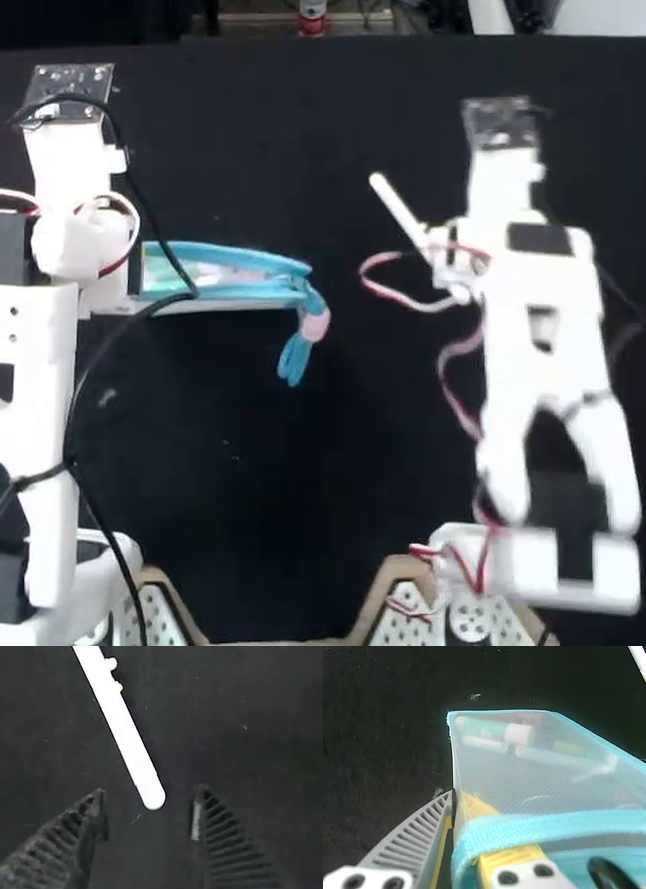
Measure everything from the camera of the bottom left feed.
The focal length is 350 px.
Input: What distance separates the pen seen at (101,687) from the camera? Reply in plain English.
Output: Its depth is about 18.3 cm.
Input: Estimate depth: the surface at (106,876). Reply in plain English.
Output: Maybe 19.3 cm.
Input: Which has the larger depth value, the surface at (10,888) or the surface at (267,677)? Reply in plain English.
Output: The farther one is the surface at (267,677).
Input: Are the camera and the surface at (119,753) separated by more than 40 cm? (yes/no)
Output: no
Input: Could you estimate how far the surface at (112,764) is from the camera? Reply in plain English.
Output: The depth is 19.0 cm.
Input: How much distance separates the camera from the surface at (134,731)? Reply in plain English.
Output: Estimated at 18.6 cm.
